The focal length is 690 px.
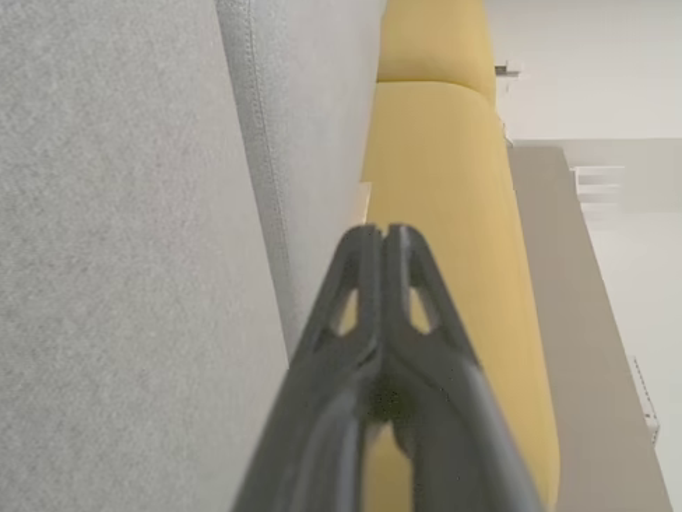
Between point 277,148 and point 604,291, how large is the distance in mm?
1073

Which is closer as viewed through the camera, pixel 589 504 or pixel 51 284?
pixel 51 284

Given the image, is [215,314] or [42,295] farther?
[215,314]

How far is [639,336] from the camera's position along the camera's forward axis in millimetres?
1766

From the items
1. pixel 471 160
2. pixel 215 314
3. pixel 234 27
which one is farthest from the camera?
pixel 471 160

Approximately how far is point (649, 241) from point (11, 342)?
2.134 m

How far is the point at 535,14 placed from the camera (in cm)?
293.2

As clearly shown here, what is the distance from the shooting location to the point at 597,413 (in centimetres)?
127.1

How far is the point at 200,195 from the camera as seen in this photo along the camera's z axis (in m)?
0.346

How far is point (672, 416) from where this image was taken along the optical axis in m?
1.566

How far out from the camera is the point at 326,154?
2.720 feet

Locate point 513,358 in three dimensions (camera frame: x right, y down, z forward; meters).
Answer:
(0.254, 0.150, 1.014)

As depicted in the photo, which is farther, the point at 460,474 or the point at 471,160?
the point at 471,160

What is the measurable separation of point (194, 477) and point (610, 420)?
109.8 centimetres

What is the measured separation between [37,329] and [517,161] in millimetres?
1907

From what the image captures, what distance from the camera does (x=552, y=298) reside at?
1.522 metres

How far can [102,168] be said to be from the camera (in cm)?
24.7

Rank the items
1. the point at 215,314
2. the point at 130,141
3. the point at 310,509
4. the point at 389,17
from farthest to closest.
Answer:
1. the point at 389,17
2. the point at 215,314
3. the point at 130,141
4. the point at 310,509

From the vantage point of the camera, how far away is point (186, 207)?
325mm

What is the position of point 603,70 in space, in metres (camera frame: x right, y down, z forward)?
(0.970, -0.685, 2.428)

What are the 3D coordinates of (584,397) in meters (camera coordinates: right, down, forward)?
(0.463, 0.268, 1.305)

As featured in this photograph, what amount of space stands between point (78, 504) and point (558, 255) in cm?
152.8

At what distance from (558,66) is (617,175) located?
600 mm
